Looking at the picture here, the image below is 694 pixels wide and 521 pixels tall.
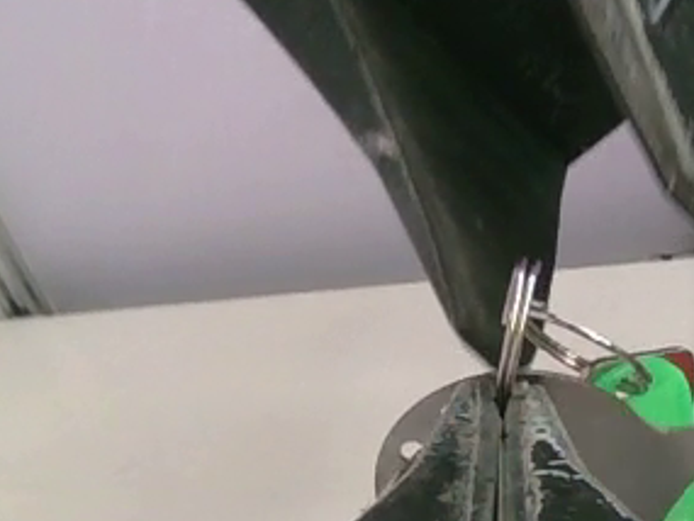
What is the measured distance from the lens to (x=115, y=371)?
0.94m

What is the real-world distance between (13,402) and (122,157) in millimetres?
237

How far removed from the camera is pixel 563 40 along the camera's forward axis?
0.21m

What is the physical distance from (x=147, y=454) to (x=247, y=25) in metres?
0.35

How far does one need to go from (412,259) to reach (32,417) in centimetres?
35.1

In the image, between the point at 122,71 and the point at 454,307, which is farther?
the point at 122,71

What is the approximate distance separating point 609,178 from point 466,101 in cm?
71.8

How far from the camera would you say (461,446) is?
0.12 metres

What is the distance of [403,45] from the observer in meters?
0.20

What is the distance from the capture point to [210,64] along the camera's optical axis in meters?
0.92

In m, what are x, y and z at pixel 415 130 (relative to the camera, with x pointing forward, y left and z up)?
(0.181, -0.012, 0.022)

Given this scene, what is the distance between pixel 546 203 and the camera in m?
0.20

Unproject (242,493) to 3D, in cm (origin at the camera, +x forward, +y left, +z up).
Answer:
(76.2, 7.1, -16.5)

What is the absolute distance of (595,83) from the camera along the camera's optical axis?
8.38 inches

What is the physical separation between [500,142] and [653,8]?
0.05m

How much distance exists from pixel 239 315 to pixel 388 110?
0.78 metres

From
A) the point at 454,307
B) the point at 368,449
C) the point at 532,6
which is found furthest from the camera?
the point at 368,449

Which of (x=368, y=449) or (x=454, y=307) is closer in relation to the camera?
(x=454, y=307)

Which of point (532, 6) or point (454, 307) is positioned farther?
point (532, 6)

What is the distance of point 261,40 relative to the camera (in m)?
0.89

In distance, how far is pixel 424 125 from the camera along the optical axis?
0.608 ft

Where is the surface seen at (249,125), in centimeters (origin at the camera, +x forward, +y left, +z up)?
(94.3, 8.0, 11.8)

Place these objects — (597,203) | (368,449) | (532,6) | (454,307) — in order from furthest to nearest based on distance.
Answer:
(597,203), (368,449), (532,6), (454,307)
